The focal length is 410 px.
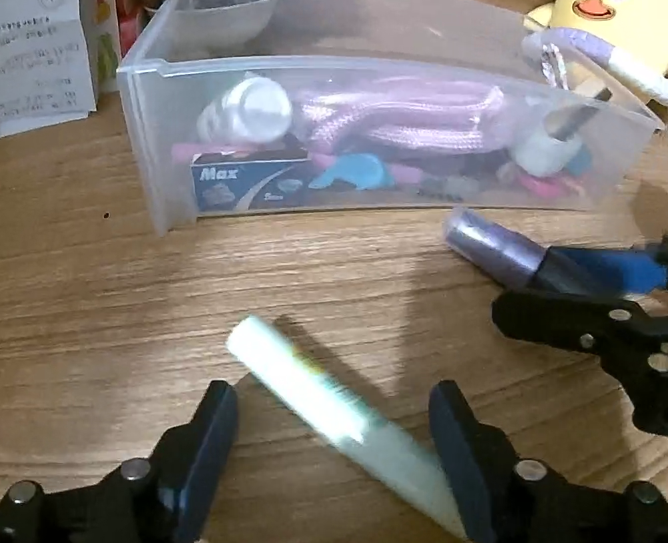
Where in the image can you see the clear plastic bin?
[162,76]

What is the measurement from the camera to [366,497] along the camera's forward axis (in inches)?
4.32

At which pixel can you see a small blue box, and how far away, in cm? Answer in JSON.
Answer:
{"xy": [249, 179], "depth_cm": 15.9}

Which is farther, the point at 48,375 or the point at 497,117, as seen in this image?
the point at 497,117

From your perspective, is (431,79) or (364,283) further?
(364,283)

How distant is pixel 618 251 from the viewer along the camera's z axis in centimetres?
15.1

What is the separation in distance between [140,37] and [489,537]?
182 millimetres

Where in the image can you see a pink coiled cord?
[402,116]

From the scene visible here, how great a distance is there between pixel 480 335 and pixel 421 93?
9.5cm

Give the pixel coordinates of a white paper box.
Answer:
[15,29]

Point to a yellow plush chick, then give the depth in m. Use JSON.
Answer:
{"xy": [616, 23], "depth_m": 0.253}

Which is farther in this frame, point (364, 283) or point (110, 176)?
point (110, 176)

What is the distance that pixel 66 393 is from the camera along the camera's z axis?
0.117 metres

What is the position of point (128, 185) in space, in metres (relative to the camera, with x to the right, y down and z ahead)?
(-0.103, -0.044, 0.185)

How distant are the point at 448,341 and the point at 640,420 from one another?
8.1cm

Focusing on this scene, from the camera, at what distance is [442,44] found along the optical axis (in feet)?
0.882

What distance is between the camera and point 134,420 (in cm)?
11.6

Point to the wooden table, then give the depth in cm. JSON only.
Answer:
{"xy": [35, 309], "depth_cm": 13.5}

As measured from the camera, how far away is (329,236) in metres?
0.176

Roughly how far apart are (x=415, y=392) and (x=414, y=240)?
0.072m

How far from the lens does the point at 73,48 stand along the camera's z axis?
7.14 inches

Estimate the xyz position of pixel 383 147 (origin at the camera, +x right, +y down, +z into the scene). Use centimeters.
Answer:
(2.0, -5.0, 15.8)

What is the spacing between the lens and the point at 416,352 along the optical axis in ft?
0.474
